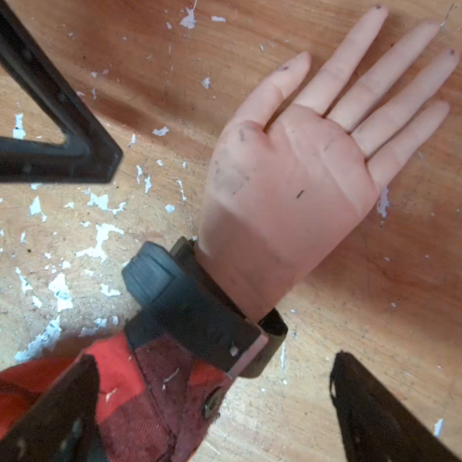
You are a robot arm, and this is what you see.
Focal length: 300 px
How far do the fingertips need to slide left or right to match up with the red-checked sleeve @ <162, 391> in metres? 0.024 left
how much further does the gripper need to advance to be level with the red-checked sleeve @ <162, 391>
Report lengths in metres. 0.017
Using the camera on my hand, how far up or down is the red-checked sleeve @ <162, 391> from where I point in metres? 0.036 down
